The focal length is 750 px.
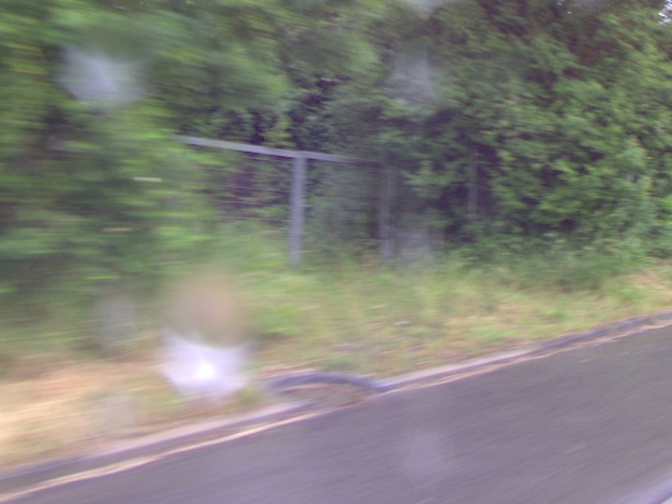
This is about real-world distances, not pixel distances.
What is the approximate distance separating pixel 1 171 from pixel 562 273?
7293mm

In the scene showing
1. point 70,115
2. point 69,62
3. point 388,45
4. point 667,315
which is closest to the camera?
point 69,62

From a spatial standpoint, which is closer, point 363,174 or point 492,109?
point 492,109

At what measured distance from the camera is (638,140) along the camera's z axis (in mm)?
10682

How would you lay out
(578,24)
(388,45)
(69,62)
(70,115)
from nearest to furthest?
(69,62) → (70,115) → (578,24) → (388,45)

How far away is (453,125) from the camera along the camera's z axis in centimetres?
1189

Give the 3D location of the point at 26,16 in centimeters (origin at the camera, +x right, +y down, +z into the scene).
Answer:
(-206, -150, 480)

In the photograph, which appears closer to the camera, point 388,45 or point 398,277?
point 398,277

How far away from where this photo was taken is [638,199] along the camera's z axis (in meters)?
10.6

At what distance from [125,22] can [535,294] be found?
21.1 ft

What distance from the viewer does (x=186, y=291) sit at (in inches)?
263

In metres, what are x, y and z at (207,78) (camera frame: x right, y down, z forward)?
(-1.17, -1.51, 6.68)

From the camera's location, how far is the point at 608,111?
1065cm

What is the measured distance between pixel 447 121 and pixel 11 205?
7.96 meters

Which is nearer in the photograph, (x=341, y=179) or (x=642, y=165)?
(x=642, y=165)

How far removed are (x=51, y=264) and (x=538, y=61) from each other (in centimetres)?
712

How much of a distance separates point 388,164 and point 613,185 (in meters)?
3.43

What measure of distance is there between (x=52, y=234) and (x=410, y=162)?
8.02 meters

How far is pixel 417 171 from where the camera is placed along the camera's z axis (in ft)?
38.8

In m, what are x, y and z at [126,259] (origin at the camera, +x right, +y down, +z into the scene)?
(-1.54, 0.05, 5.49)

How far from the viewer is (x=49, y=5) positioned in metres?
5.01

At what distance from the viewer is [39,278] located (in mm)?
5365

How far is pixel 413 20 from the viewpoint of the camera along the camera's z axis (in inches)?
461
